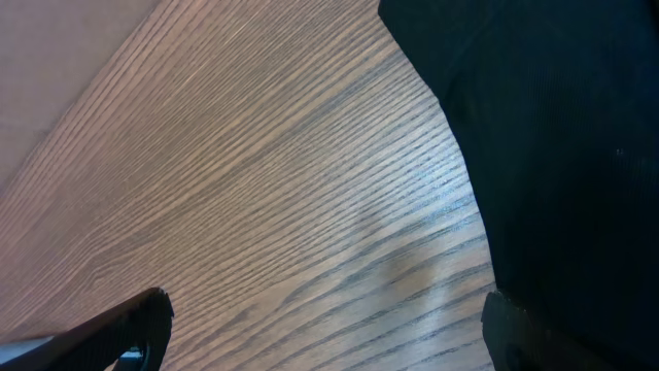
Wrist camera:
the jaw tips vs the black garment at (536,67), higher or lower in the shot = lower
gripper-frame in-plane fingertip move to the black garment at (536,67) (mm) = right 90, then up 58
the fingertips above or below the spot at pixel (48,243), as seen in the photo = below
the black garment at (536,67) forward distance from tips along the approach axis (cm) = 7.9
